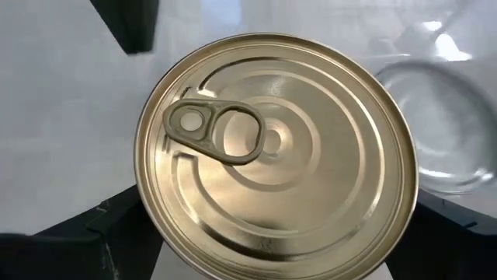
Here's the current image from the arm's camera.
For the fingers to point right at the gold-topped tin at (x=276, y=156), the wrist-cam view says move up.
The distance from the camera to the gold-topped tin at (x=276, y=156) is 9 centimeters.
